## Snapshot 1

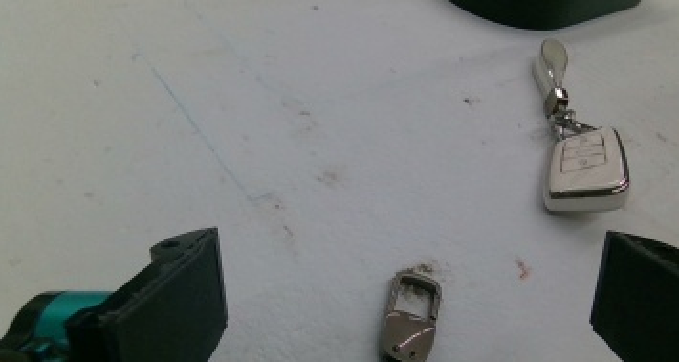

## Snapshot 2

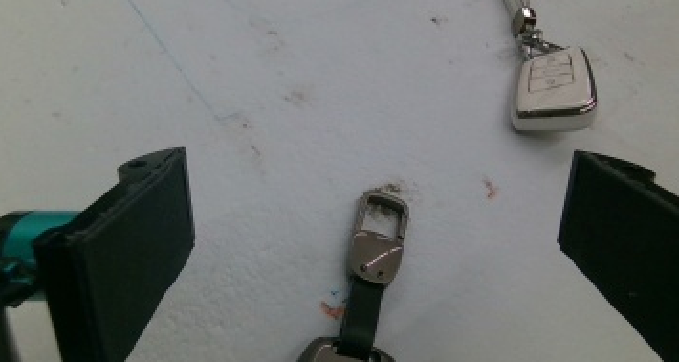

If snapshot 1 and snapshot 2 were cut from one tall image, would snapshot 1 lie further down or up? up
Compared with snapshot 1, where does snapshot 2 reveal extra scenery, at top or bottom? bottom
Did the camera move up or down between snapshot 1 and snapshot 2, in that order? down
